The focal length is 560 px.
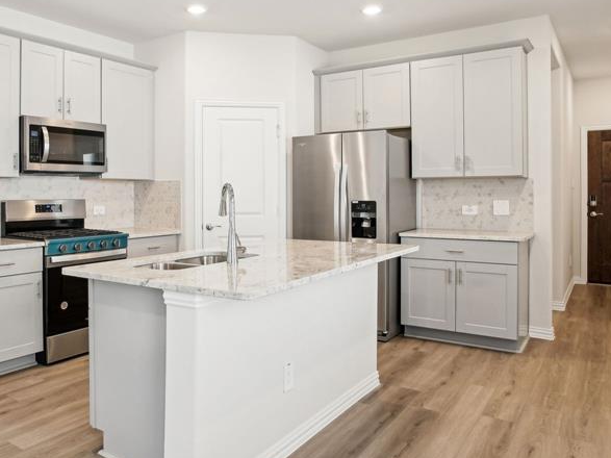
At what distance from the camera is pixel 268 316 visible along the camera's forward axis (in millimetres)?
2461

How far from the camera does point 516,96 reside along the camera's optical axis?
14.9 ft

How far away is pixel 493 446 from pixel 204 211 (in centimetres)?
287

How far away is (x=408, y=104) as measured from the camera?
4.93 meters

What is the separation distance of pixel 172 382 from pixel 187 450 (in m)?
0.24

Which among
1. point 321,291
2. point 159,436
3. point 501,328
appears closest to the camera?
point 159,436

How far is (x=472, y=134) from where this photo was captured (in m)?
4.72

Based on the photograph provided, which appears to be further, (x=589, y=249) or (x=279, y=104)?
(x=589, y=249)

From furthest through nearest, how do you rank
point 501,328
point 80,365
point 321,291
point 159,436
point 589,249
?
point 589,249 → point 501,328 → point 80,365 → point 321,291 → point 159,436

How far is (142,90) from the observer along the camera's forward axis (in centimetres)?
479

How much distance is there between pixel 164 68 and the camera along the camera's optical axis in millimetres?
4851

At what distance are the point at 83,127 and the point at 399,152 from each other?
8.46 feet

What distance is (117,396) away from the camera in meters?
2.44

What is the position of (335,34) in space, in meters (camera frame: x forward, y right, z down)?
(4.96, 0.26, -1.72)

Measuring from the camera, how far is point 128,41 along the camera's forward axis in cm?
497

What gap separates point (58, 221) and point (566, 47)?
506 centimetres

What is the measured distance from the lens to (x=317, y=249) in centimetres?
321

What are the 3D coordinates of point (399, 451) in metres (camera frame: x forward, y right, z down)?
(2.74, 0.41, 1.01)

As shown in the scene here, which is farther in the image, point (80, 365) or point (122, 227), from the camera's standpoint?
point (122, 227)

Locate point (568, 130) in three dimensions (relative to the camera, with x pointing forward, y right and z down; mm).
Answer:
(6868, 2983, -1150)

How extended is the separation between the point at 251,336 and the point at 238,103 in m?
2.97

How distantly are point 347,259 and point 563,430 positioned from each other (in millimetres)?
1401

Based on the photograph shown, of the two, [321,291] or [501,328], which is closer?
[321,291]
